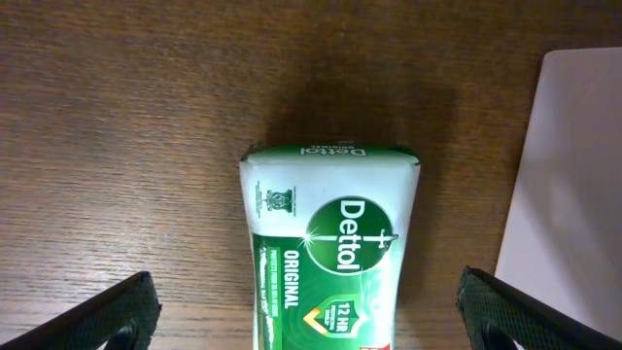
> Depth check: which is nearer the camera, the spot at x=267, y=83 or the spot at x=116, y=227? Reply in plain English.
The spot at x=267, y=83 is closest.
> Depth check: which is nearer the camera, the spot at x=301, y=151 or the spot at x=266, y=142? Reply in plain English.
The spot at x=301, y=151 is closest.
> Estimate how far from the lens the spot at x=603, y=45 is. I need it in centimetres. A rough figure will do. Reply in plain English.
11 cm from the camera.
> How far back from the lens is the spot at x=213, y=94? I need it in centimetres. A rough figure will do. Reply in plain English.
11 cm from the camera.
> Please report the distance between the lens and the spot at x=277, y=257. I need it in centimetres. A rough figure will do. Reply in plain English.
10 cm, roughly.
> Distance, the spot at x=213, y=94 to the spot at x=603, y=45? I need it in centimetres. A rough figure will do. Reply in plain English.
Roughly 13 cm in a straight line.
